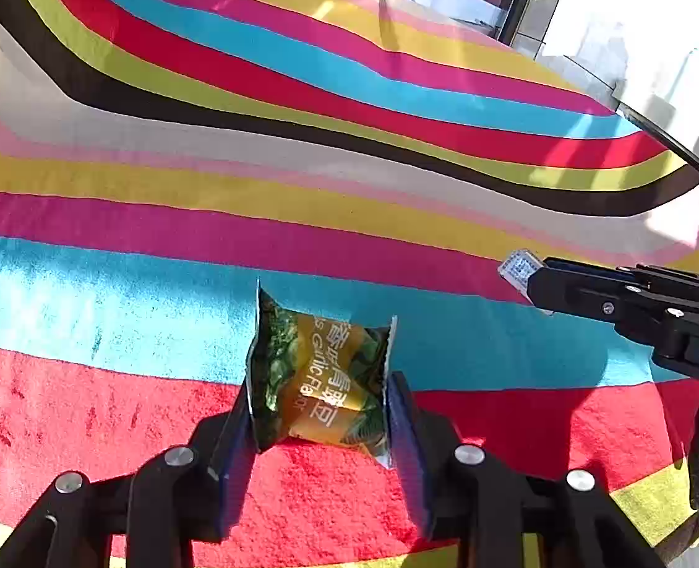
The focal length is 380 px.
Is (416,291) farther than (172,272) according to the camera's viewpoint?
Yes

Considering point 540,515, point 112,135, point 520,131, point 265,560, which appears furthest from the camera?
point 520,131

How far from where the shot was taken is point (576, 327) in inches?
9.19

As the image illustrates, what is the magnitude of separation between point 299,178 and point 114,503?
0.234 metres

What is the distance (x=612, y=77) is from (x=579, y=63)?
10.1cm

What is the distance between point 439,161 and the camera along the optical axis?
380 millimetres

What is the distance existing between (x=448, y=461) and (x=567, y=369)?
0.540 ft

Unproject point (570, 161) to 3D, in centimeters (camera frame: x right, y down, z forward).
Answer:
(31.8, -17.4, 46.2)

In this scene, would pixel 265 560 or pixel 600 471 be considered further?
pixel 600 471

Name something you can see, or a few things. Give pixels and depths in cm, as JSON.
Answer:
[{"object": "striped tablecloth", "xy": [141, 192], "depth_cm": 19.7}, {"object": "candy", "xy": [518, 268], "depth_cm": 16.5}]

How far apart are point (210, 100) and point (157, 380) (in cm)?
30.1

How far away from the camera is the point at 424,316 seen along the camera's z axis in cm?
19.3

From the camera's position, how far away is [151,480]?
6.2 centimetres

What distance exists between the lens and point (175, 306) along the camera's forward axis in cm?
14.9

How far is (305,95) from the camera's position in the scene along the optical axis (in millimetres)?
395

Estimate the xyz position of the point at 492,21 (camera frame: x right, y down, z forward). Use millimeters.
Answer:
(352, -628, 712)

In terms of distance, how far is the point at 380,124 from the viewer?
16.25 inches

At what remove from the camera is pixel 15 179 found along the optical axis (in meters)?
0.170
